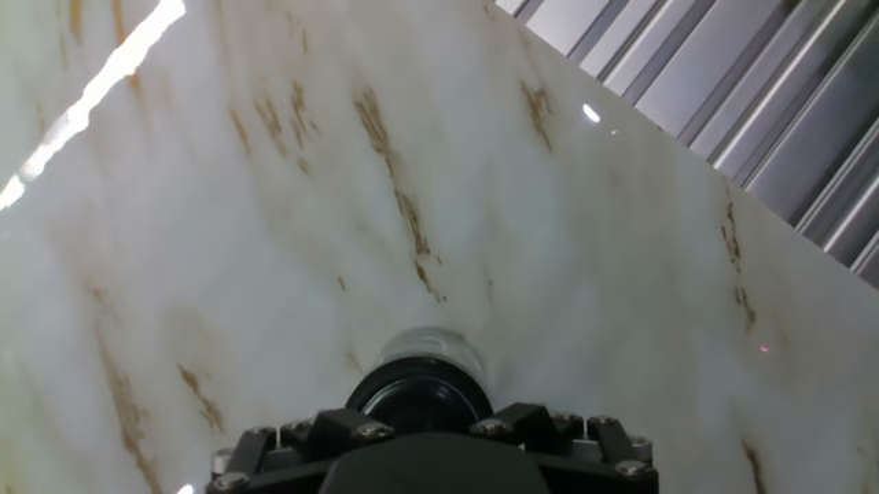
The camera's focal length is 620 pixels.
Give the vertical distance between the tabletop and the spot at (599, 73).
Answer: ~0.0 cm
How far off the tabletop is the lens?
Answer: ~36.1 cm
